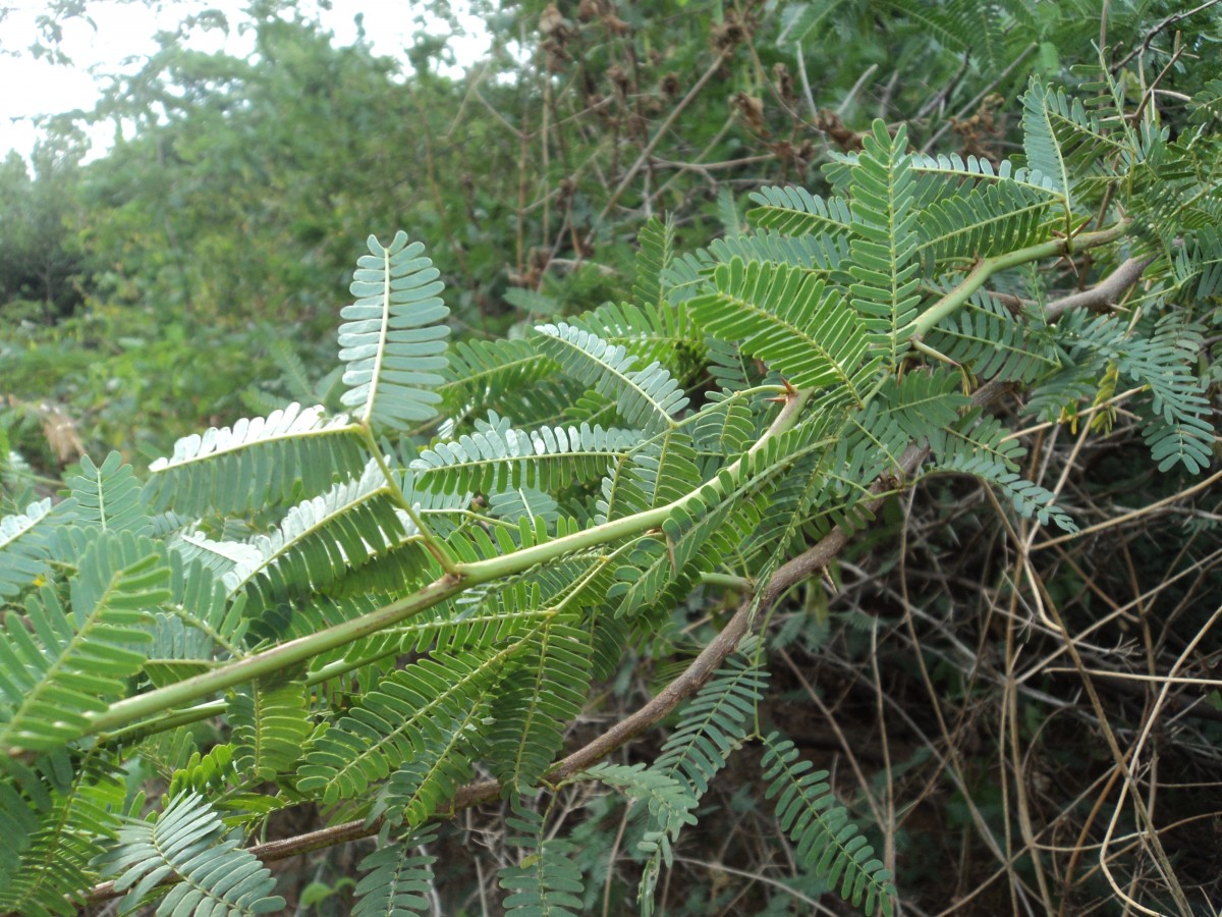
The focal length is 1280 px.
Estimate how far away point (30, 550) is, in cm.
22.5
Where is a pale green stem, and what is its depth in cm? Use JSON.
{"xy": [408, 604], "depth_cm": 23.0}
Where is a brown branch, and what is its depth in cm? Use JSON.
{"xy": [1101, 289], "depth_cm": 34.0}
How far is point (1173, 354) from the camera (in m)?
0.32
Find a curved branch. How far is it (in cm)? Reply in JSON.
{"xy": [635, 719], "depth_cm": 27.9}
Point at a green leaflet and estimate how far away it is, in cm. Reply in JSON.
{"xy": [885, 240], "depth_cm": 27.5}
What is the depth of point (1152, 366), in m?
0.32
